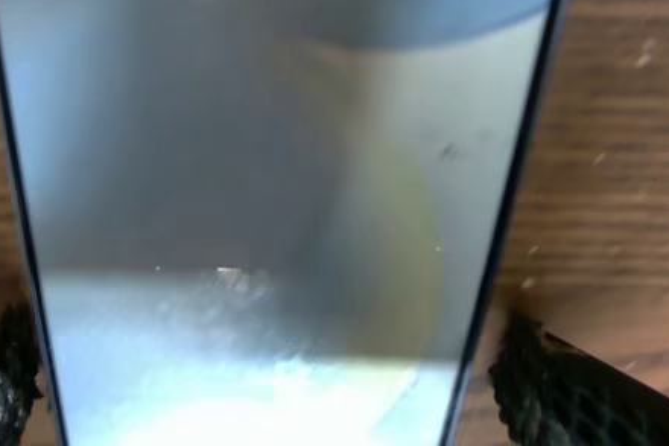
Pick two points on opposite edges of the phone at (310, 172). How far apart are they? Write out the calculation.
Actual span ≈ 7.9 cm
Opposite edges: (11, 172), (519, 172)
Span in pixels = 519 − 11 = 508 px
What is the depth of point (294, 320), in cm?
8.6
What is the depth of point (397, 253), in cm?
8.1
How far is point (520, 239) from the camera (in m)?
0.086
